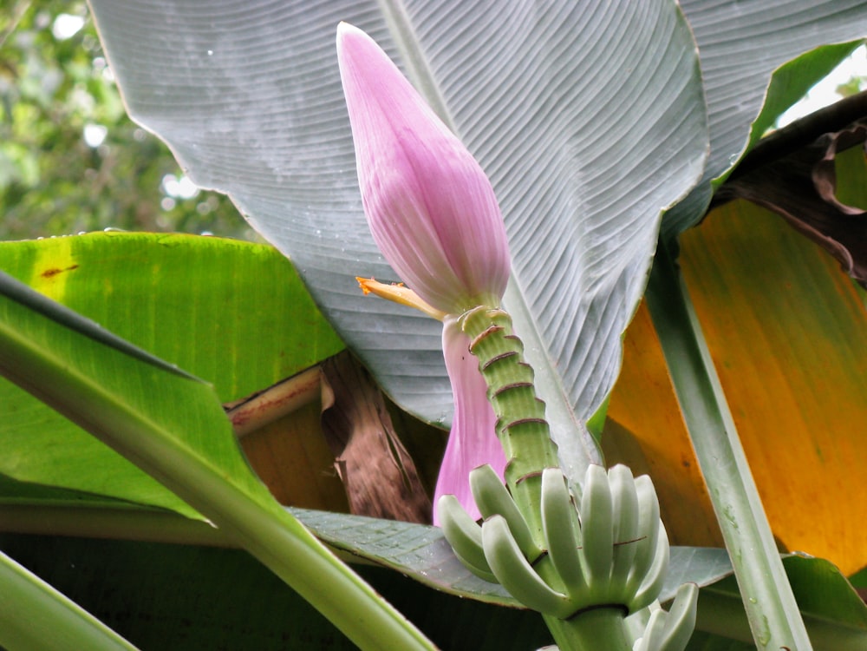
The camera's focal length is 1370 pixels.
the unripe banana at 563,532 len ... 5.7 cm
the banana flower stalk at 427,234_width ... 5.7 cm
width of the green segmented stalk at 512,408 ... 2.1 cm
